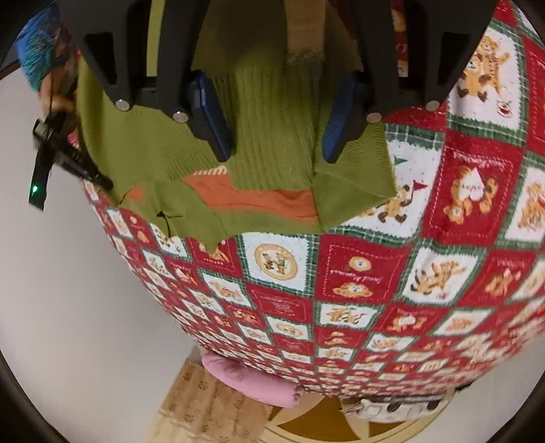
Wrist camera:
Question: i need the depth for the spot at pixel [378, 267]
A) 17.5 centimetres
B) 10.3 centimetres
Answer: A) 17.5 centimetres

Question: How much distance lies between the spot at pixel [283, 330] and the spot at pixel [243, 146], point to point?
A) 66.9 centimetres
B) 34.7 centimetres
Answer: B) 34.7 centimetres

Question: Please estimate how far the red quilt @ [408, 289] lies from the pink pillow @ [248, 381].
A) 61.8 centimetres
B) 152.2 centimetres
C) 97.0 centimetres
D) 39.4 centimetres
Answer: C) 97.0 centimetres

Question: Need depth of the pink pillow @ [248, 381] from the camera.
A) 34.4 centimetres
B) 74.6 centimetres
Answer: B) 74.6 centimetres

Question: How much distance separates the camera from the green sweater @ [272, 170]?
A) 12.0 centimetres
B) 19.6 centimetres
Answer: A) 12.0 centimetres

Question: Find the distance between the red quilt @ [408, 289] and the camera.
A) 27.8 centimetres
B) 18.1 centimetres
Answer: B) 18.1 centimetres

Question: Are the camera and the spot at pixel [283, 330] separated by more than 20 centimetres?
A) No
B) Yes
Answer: B) Yes

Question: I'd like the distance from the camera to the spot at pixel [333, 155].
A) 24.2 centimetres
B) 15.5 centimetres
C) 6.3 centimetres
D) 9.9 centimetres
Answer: D) 9.9 centimetres

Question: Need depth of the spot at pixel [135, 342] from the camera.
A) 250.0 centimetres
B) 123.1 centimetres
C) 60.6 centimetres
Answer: B) 123.1 centimetres

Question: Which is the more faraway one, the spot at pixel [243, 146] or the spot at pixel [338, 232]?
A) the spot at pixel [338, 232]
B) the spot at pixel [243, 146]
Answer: A) the spot at pixel [338, 232]

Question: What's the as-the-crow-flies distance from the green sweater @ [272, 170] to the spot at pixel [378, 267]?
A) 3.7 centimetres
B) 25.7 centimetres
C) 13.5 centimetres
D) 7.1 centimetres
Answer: C) 13.5 centimetres

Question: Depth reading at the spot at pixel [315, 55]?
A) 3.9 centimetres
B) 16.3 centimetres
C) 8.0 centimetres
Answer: C) 8.0 centimetres

